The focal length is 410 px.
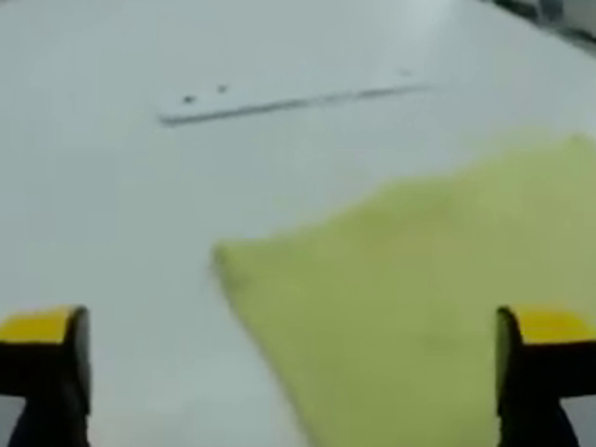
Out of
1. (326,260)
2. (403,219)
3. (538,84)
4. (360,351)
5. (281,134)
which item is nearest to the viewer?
(360,351)

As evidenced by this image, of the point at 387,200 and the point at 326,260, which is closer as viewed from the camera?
the point at 326,260

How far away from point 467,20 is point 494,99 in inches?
13.30

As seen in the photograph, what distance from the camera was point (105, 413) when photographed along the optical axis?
0.494 feet

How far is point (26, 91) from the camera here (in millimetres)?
336

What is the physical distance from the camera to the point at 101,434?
14.3 cm

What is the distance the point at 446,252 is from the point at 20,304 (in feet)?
0.774

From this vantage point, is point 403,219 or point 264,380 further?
point 403,219

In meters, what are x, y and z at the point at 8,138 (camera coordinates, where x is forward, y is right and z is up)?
(0.279, -0.243, 0.059)

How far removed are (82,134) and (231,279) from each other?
18.6 cm

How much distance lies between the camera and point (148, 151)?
28.4cm

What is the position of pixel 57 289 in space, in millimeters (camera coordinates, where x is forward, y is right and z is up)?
(191, -126, -41)

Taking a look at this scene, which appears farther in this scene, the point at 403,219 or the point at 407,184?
the point at 407,184

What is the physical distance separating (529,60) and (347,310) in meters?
0.518

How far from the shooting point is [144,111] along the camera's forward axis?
32.3cm

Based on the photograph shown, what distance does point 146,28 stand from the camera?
18.69 inches

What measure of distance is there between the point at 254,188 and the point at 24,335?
0.192 m

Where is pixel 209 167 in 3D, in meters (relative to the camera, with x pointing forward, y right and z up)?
(0.277, -0.060, 0.038)

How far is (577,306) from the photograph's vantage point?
19.8 centimetres

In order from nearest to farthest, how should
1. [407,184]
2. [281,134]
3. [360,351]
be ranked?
[360,351] → [407,184] → [281,134]

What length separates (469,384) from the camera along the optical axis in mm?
167

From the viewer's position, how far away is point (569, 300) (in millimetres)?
201

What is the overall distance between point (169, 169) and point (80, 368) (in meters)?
0.202
